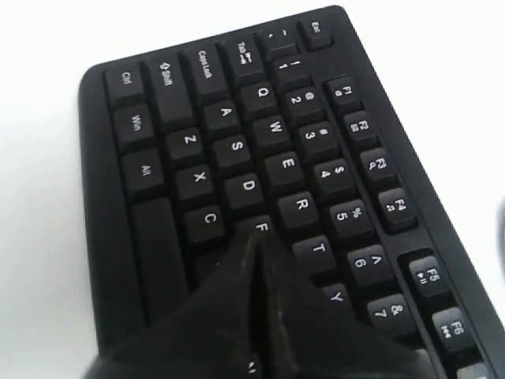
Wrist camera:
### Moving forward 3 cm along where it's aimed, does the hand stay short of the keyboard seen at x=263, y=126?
yes

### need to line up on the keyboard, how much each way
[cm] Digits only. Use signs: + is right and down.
[+0.4, -3.4]

